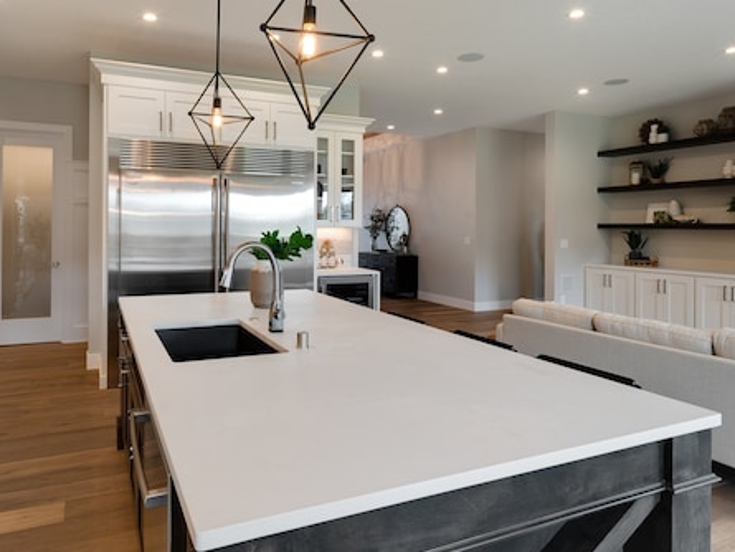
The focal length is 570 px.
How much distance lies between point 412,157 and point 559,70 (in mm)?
4713

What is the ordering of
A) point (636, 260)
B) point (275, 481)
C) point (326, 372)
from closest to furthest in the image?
point (275, 481)
point (326, 372)
point (636, 260)

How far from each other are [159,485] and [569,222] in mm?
7507

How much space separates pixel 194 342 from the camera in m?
2.46

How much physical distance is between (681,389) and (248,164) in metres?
3.63

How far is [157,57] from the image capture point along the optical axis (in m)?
5.16

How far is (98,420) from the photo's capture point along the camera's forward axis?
369 centimetres

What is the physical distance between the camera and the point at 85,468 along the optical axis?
9.57 ft

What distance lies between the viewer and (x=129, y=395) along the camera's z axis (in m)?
2.36

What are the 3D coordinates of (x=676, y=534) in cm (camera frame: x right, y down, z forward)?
(65, 54, 122)

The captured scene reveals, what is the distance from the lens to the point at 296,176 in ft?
16.9

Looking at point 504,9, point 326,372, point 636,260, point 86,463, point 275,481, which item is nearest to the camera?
point 275,481

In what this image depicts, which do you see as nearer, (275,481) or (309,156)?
(275,481)

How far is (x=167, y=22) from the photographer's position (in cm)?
437

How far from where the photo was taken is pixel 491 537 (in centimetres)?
101

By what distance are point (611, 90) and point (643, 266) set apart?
7.57 ft

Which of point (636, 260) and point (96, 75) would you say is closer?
point (96, 75)

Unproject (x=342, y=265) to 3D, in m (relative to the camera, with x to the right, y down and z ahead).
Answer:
(-0.30, -0.12, 6.53)

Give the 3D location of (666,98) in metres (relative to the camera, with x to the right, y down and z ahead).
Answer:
(3.58, -2.13, 7.20)

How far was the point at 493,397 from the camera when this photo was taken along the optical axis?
138 centimetres

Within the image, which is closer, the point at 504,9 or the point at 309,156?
the point at 504,9

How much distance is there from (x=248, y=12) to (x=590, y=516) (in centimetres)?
412

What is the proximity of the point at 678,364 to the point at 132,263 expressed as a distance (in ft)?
12.5
